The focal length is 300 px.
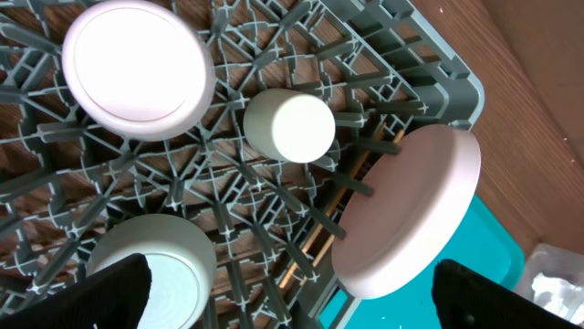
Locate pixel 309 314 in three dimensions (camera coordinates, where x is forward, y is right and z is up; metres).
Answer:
(0.351, 0.020, -0.178)

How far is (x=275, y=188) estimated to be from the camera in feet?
1.16

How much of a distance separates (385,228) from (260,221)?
0.537ft

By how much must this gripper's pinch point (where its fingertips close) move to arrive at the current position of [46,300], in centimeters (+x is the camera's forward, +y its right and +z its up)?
(-3.2, -5.2, 0.5)

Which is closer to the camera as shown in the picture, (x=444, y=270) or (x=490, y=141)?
(x=444, y=270)

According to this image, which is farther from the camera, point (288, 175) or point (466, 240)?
point (466, 240)

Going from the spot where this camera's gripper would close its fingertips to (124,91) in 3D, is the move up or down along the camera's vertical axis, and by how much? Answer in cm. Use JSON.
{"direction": "up", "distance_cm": 8.8}

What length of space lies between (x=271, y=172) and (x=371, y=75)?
157mm

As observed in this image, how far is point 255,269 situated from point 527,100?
1.669ft

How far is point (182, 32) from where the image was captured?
223 millimetres

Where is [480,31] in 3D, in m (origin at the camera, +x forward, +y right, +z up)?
(0.428, 0.273, 0.195)

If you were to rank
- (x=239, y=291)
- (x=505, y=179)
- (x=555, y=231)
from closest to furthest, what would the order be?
(x=239, y=291) < (x=505, y=179) < (x=555, y=231)

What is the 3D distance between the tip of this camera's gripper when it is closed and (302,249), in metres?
0.28

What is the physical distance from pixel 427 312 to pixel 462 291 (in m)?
0.49

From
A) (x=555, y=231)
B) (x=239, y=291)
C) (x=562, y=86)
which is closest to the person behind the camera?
(x=239, y=291)

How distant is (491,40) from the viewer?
438mm

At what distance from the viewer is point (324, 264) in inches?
14.62

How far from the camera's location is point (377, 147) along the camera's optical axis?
1.072 feet

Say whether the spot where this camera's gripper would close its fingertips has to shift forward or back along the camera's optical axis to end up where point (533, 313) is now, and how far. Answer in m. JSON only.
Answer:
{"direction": "back", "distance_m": 0.034}

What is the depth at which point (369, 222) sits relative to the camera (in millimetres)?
263

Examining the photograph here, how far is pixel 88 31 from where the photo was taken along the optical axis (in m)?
0.20

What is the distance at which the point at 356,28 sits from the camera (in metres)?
0.36

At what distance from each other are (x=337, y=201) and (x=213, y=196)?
0.482 ft

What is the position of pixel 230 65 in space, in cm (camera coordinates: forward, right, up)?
(30.3, -6.5, 10.2)

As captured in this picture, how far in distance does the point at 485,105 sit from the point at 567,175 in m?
0.26

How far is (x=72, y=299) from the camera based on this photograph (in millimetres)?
63

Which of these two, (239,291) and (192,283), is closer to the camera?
(192,283)
